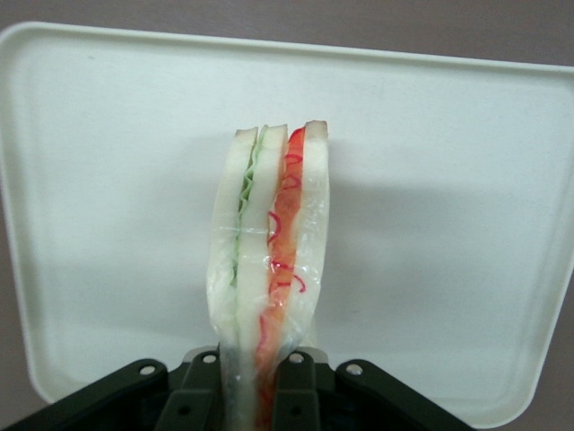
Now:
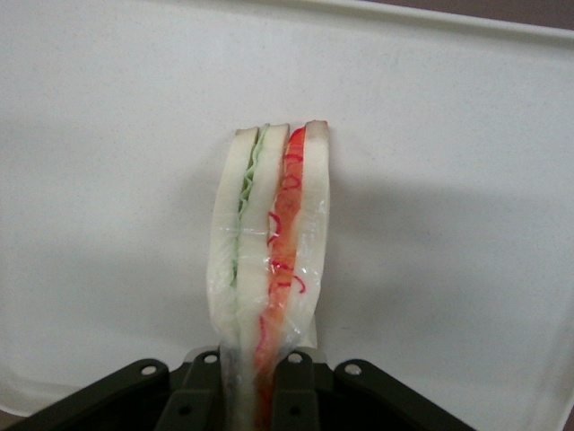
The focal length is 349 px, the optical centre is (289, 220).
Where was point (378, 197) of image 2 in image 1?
[376, 200]
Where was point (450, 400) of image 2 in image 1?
[447, 365]
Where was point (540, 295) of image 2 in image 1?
[512, 270]
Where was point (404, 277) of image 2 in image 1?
[402, 265]
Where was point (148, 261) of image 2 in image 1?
[185, 268]
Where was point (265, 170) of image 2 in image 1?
moved
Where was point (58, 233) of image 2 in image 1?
[106, 250]
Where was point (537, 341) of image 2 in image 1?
[513, 309]
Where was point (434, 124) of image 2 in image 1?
[417, 138]
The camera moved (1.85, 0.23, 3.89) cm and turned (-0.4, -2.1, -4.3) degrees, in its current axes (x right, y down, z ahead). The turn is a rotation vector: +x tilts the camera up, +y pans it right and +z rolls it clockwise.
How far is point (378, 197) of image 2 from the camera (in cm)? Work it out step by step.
Same point in image 1: (376, 200)
Lens distortion: small
Corrected for the turn = (376, 200) rotated by (0.4, 2.1, 4.3) degrees = (391, 204)
Shift in x = 391 − 378 = 13 px
Pixels from centre = 391 − 289 = 102 px
Depth = (focal length × move right − pixels from centre × move ahead) / shift = (349 × 1.85 − 102 × 3.89) / 13 = (645.65 − 396.78) / 13 = 248.87 / 13 = 19.1 cm
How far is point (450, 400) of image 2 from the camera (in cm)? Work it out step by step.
Same point in image 1: (447, 365)
Lens distortion: small
Corrected for the turn = (447, 365) rotated by (0.4, 2.1, 4.3) degrees = (451, 377)
Shift in y = 377 − 400 = -23 px
Pixels from centre = 377 − 220 = 157 px
Depth = (focal length × move down − pixels from centre × move ahead) / shift = (349 × 0.23 − 157 × 3.89) / (-23) = (80.27 − 610.73) / (-23) = -530.46 / (-23) = 23.1 cm
